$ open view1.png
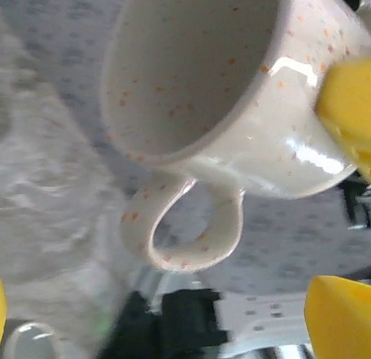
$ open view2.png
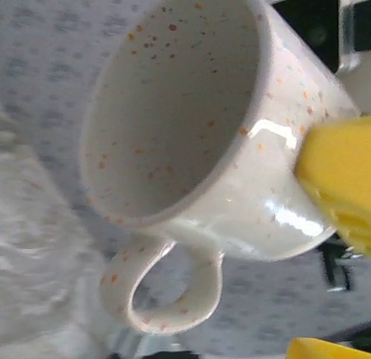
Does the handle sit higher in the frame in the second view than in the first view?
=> no
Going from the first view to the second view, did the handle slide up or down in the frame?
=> down
